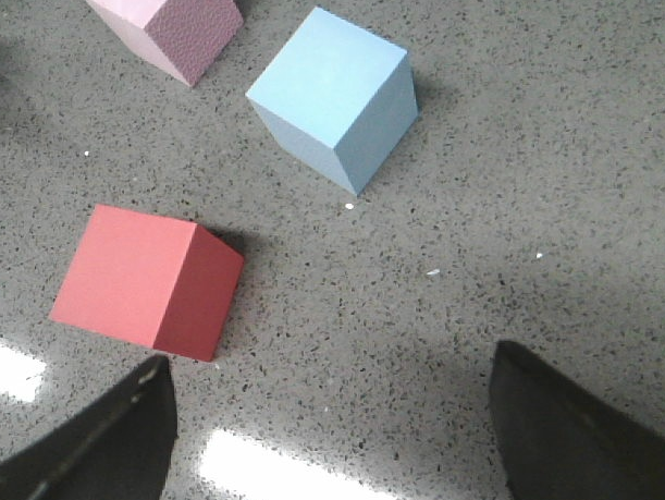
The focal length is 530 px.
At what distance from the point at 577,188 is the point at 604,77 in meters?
0.07

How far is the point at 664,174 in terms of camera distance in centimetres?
27.3

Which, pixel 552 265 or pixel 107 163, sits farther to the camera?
pixel 107 163

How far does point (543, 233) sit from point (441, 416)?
106 millimetres

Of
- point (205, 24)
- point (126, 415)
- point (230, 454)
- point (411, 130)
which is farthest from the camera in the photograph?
point (205, 24)

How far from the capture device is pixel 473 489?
0.823 ft

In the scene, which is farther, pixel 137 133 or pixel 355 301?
pixel 137 133

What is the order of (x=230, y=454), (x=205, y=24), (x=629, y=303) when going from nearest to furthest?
1. (x=629, y=303)
2. (x=230, y=454)
3. (x=205, y=24)

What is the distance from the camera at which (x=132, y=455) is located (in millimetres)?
93

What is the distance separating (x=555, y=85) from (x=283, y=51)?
153 millimetres

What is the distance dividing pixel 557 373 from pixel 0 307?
352mm

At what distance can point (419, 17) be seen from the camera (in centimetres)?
33.6

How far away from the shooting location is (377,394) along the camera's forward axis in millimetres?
273

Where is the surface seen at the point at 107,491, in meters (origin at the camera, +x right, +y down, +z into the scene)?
(-0.035, 0.037, 0.084)

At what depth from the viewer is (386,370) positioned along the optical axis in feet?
0.90

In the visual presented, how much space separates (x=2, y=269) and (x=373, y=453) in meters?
0.27

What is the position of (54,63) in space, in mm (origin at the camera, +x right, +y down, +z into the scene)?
(-207, -139, 399)

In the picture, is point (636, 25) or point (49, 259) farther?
point (49, 259)

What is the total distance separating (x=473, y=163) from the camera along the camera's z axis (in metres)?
0.30

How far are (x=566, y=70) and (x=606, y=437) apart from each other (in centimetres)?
27.5

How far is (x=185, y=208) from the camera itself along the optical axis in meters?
0.33

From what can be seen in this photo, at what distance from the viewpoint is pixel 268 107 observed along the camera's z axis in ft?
0.88

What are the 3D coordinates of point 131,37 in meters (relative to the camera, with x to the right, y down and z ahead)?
(-0.129, -0.135, 0.342)
